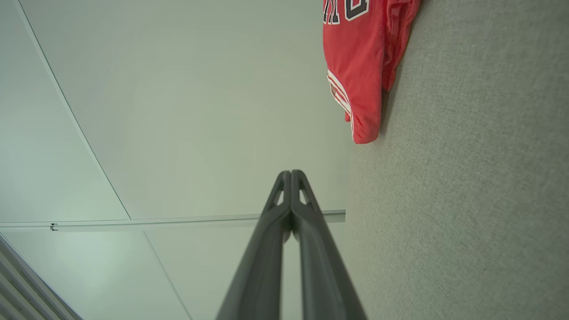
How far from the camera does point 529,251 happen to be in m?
0.103

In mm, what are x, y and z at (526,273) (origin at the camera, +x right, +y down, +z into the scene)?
(124, 60, 105)

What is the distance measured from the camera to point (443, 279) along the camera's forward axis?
161 mm

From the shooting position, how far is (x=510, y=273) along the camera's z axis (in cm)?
11.3

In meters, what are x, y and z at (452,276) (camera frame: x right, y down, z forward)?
(0.120, 0.085, 0.152)

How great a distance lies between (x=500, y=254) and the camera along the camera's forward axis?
0.117 meters

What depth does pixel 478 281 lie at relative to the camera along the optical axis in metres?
0.133

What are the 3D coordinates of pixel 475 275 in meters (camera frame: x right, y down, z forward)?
(0.121, 0.075, 0.134)

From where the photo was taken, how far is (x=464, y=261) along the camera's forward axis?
14.1cm

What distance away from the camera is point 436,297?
17.1 cm

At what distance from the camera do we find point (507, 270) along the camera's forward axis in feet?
0.375

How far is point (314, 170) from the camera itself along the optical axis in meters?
0.779
